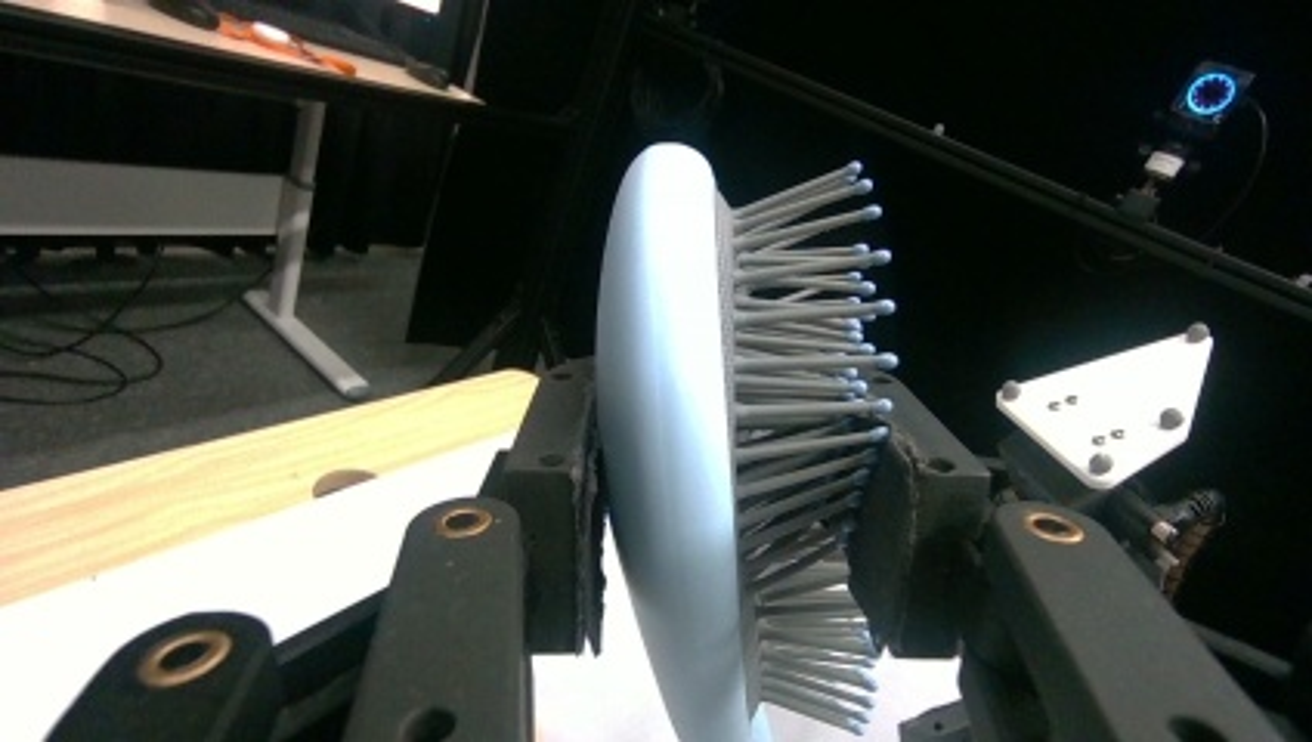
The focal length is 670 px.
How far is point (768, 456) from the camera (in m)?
0.09
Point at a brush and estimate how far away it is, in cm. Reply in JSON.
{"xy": [716, 592], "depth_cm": 8.1}
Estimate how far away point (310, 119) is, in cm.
149.1
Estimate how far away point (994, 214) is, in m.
1.10
